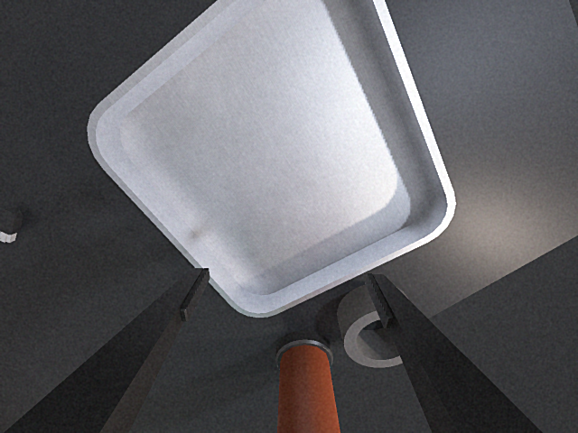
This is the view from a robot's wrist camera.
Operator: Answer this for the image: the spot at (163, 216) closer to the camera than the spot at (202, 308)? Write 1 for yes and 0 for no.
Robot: 1
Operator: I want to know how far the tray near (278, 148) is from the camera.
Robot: Maybe 24.9cm.
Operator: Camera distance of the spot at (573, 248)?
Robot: Roughly 103.6cm from the viewpoint.
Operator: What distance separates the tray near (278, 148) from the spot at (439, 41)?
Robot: ~17.9cm
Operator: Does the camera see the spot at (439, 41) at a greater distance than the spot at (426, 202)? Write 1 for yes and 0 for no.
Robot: 0
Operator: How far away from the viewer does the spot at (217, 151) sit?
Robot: The spot at (217, 151) sits about 25.0cm away.
